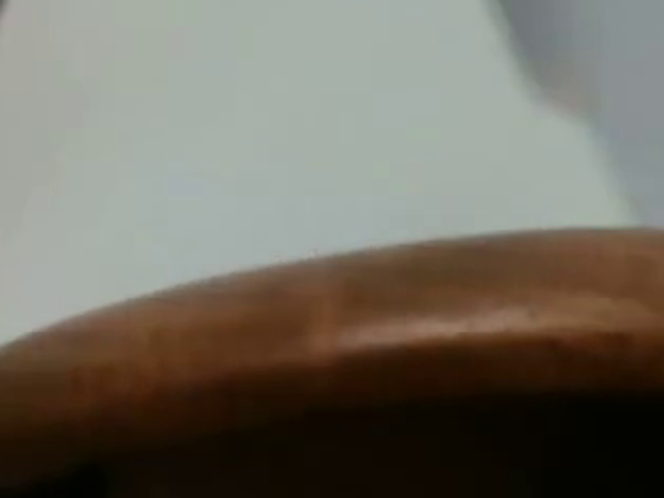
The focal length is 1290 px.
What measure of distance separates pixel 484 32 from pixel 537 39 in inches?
1.22

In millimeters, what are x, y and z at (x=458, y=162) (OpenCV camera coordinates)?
(52, -36, 535)

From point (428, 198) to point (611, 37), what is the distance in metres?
0.105

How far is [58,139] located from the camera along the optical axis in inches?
15.10

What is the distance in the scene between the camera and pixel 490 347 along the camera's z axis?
0.305 feet

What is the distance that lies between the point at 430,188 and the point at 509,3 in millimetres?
98

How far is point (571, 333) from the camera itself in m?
0.093

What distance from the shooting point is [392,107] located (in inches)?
19.70

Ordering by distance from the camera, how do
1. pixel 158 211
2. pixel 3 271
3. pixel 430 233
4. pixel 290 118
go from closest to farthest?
pixel 3 271 < pixel 158 211 < pixel 290 118 < pixel 430 233

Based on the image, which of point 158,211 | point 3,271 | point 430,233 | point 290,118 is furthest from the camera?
point 430,233

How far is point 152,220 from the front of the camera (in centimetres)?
41.2

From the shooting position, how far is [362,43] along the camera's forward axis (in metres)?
0.486

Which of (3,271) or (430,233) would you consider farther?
(430,233)

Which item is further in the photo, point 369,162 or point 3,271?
point 369,162

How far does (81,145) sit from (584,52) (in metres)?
0.253

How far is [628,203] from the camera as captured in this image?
1.975ft

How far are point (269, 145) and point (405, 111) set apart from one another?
0.078 metres

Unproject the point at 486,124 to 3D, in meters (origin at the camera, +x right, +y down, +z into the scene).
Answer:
(0.066, -0.053, 0.548)

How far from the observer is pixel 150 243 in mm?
411

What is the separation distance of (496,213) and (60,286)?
0.749ft

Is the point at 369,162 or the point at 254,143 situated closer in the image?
the point at 254,143

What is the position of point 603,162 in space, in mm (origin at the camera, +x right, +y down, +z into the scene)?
(125, -40, 594)

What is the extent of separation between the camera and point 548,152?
1.922ft
